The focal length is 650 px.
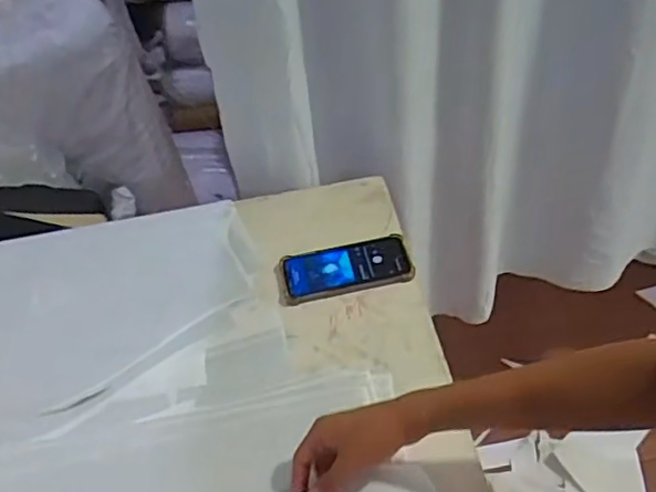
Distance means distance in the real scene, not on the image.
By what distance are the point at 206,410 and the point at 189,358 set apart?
8.2 centimetres

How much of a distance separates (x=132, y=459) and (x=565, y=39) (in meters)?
0.913

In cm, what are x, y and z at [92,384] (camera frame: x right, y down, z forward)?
(-27.3, 16.1, 75.4)

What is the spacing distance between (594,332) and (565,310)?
10.6 cm

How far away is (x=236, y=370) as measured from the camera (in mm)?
747

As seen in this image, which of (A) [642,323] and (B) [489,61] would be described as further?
(A) [642,323]

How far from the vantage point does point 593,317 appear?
5.829ft

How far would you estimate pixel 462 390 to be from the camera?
21.68 inches

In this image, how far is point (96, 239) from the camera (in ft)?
2.989

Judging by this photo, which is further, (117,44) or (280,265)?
(117,44)

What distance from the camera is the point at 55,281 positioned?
0.846 meters

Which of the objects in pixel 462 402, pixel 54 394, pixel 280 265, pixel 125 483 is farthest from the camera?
pixel 280 265

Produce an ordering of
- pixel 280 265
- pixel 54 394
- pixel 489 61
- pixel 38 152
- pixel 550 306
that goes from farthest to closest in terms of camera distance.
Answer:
pixel 550 306 > pixel 38 152 > pixel 489 61 > pixel 280 265 > pixel 54 394

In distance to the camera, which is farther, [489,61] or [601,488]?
[601,488]

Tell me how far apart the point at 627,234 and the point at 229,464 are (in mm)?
908

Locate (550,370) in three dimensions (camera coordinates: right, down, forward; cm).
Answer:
(18.2, 10.2, 52.3)

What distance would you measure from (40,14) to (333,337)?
1.005m

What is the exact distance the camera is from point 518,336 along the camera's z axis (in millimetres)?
1736

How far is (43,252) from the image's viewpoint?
0.895m

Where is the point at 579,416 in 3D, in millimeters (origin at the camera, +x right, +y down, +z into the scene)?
(202, 137, 513)

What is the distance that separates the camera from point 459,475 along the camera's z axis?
59.7 cm

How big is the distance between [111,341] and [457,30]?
27.65 inches

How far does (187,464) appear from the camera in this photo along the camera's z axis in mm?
659
